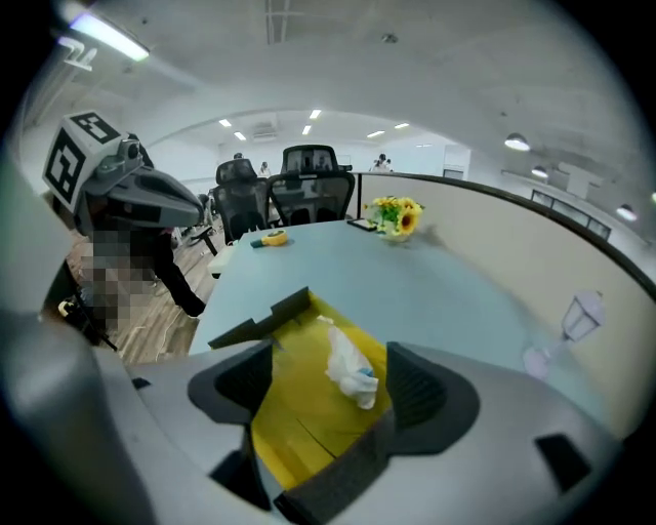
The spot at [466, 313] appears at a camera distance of 28 cm.
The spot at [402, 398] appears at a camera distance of 6 cm.
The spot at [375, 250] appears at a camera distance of 53 cm.
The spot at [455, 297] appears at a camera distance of 32 cm.
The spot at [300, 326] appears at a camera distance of 28 cm.
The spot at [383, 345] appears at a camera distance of 24 cm.
